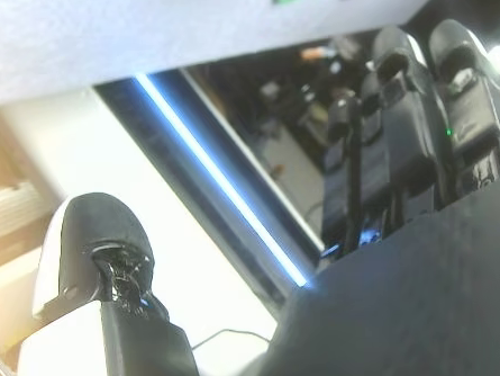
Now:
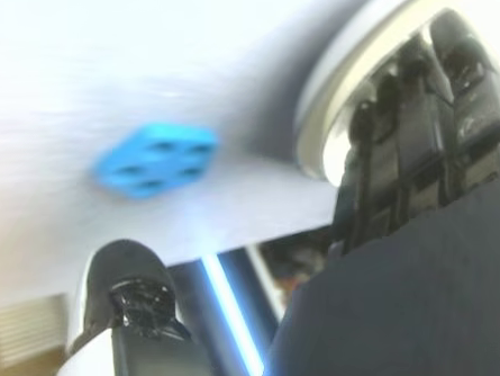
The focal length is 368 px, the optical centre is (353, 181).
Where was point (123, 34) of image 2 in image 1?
out of view
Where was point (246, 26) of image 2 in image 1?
out of view
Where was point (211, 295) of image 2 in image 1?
[172, 136]
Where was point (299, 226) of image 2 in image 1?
[239, 43]
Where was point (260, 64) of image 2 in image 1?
out of view
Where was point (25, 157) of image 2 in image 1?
out of view
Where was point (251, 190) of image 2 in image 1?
out of view
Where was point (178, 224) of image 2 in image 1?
[107, 16]
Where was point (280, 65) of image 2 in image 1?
out of view
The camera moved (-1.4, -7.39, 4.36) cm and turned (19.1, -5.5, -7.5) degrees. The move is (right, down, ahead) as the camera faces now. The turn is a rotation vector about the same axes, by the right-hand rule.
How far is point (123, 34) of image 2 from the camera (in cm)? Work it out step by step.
Match in image 1: out of view, so can't triangulate
Estimated depth ≈ 12.1 cm
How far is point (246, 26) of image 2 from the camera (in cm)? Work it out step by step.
Match in image 1: out of view, so can't triangulate
Estimated depth ≈ 14.4 cm
